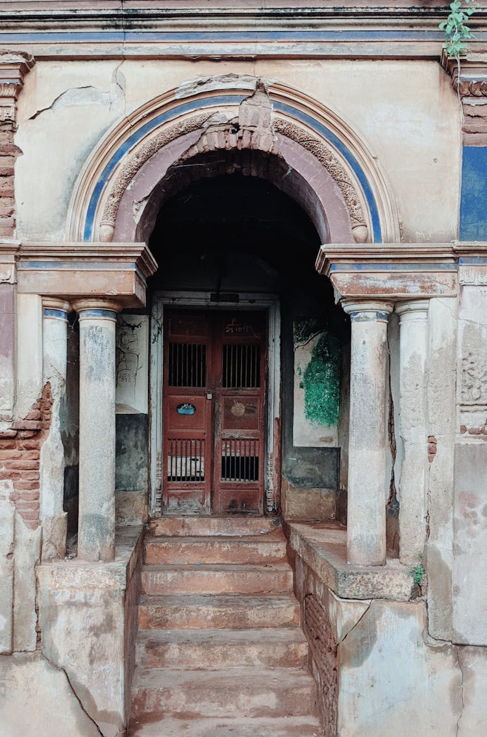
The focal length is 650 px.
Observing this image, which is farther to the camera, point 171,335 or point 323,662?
point 171,335

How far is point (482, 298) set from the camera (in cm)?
444

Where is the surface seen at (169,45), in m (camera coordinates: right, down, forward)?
(-0.52, -2.26, 4.57)

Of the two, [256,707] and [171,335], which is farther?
[171,335]

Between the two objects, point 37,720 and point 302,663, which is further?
point 302,663

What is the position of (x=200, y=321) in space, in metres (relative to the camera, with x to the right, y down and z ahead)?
(-0.45, -0.49, 6.79)

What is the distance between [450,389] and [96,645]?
2938mm

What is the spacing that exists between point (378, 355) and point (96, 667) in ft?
9.25

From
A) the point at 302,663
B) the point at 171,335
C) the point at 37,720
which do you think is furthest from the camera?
the point at 171,335

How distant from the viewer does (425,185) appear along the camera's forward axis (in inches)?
178

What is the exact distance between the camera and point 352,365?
458 cm

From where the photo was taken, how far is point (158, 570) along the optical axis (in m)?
5.72

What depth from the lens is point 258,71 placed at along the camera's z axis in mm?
4602

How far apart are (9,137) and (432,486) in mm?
3792

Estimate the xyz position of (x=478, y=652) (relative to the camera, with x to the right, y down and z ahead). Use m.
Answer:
(1.57, 1.90, 4.36)

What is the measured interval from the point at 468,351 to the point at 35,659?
11.7 feet

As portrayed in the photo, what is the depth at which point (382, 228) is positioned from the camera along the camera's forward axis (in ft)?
14.7

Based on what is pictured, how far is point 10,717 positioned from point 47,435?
1.87 m

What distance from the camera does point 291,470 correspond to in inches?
253

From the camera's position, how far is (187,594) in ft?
18.5

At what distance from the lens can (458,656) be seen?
4363mm

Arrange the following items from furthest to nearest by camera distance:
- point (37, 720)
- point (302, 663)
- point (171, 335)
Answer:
1. point (171, 335)
2. point (302, 663)
3. point (37, 720)

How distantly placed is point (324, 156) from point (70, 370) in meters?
2.44
